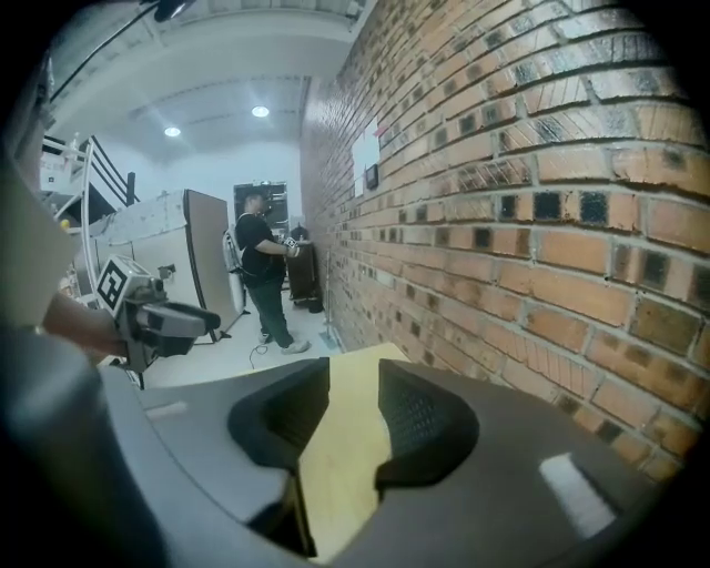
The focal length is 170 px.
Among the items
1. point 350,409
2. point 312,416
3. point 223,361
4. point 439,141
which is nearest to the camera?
point 312,416

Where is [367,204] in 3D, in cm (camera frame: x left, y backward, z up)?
(-5.6, -73.7, 34.7)

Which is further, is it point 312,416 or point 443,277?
point 443,277

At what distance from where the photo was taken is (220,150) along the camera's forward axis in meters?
3.479

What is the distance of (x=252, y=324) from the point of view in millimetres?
2193

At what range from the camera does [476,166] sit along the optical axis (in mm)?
253

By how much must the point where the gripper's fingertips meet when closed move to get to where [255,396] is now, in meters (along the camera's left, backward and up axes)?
(0.028, 0.061, 0.012)

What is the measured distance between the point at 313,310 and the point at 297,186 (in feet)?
14.105

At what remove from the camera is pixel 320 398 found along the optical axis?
0.085 m

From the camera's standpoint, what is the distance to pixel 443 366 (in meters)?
0.412

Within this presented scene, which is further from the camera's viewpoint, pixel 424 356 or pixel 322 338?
pixel 322 338

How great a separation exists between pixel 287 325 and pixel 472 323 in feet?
7.593

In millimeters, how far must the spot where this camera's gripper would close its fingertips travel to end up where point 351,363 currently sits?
524

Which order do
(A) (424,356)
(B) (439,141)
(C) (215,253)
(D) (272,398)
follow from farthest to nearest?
(C) (215,253), (A) (424,356), (B) (439,141), (D) (272,398)

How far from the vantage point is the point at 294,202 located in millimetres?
4882

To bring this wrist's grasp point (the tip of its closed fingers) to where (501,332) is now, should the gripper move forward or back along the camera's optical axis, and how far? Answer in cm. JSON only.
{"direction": "forward", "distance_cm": 14.9}

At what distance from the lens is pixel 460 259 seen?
33.7 centimetres

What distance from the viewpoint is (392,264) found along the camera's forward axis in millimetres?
615

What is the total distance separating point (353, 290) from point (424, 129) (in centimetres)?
91.6

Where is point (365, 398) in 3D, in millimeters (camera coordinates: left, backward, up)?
(-28, -421, -345)

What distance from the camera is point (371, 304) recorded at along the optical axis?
0.854 metres

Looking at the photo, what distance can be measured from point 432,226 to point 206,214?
250.9 centimetres

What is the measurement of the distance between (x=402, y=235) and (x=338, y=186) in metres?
0.822

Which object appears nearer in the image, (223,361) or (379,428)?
(379,428)

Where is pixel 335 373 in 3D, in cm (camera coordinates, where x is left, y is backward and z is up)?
(6.8, -51.8, -31.8)

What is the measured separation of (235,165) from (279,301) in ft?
17.602

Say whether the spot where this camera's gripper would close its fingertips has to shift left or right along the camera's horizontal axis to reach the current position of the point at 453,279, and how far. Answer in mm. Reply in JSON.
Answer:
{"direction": "right", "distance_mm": 239}
